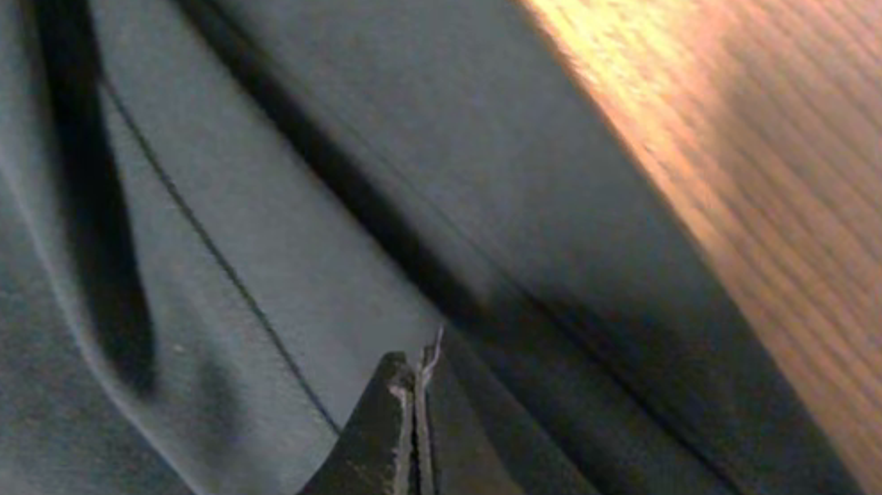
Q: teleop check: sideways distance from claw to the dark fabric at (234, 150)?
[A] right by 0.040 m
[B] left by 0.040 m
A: [B] left by 0.040 m
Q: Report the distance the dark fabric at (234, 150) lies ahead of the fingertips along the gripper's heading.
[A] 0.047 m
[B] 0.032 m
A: [A] 0.047 m
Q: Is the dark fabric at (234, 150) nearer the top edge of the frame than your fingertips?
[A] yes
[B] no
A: [A] yes
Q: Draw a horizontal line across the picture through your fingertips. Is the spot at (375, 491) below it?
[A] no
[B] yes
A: [B] yes
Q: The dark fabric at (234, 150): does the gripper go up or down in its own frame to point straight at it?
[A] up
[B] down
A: [A] up
